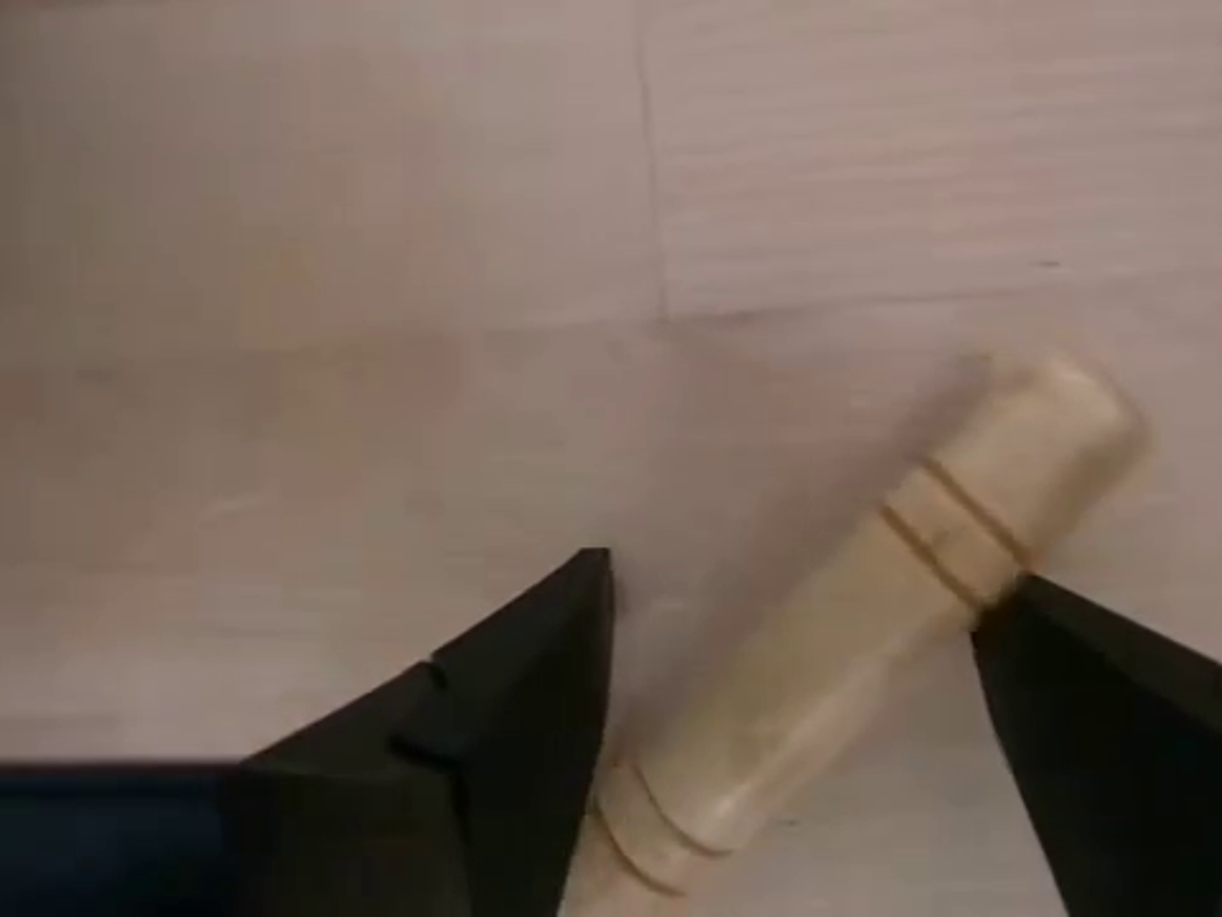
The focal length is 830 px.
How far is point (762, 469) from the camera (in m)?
0.105
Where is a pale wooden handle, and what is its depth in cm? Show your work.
Pixel: (935, 556)
Opposite edges: (786, 598), (881, 694)
Apparent size = √((881 − 786)² + (694 − 598)²) = 135 px
Real size ≈ 1.5 cm
Depth = focal length × real size ÷ apparent size = 830 × 1.5 ÷ 135 = 9.2 cm
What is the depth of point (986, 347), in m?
0.104
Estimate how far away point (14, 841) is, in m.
0.034
